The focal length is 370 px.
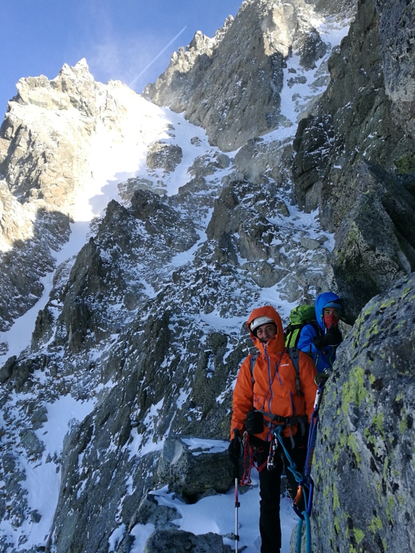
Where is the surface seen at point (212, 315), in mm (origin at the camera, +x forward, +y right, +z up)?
(28391, 418, -3028)

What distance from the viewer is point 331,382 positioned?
3636mm

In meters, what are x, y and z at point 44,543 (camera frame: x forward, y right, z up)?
(22.55, -10.30, -16.92)

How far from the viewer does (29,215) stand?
7152cm

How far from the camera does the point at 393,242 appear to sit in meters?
7.37

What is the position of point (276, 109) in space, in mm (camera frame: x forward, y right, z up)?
(76557, 14068, 34047)

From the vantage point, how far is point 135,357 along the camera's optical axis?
91.4 feet

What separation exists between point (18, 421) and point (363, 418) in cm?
3746

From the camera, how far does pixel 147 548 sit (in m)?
3.96

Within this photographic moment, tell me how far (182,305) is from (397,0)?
24899 mm

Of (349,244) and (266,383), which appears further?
(349,244)

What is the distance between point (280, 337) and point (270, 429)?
3.77 feet

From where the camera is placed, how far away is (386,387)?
2720 mm

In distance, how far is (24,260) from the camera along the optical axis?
61.4 metres

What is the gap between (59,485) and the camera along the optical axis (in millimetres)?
26494

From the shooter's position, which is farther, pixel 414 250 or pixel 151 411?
pixel 151 411

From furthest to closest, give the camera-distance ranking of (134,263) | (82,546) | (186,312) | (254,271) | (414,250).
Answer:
(134,263) → (254,271) → (186,312) → (82,546) → (414,250)

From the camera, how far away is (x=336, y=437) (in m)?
3.21

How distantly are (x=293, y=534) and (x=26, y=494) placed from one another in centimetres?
2912

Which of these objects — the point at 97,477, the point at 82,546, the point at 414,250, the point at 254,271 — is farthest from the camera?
the point at 254,271

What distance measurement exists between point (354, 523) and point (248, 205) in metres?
44.4

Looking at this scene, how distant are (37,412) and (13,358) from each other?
9751 millimetres

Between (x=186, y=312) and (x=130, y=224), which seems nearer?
(x=186, y=312)
